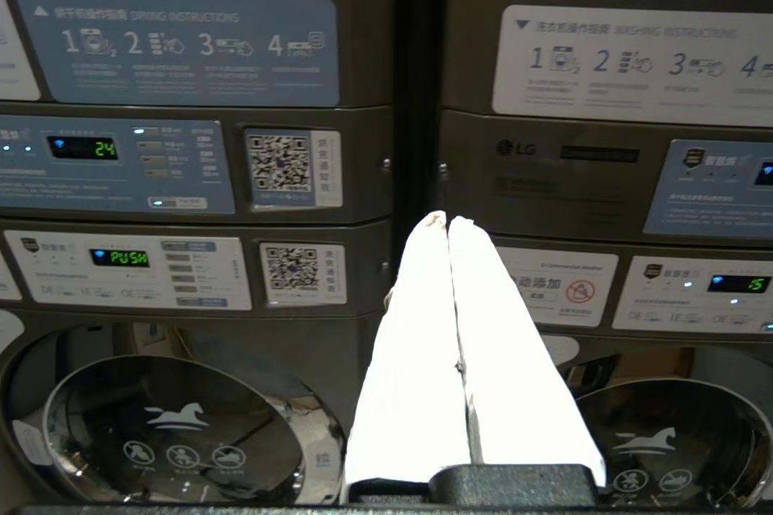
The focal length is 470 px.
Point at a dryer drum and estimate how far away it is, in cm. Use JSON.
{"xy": [179, 423], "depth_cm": 73.1}
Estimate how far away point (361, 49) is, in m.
0.449
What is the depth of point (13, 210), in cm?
53.1
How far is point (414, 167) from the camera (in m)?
0.556
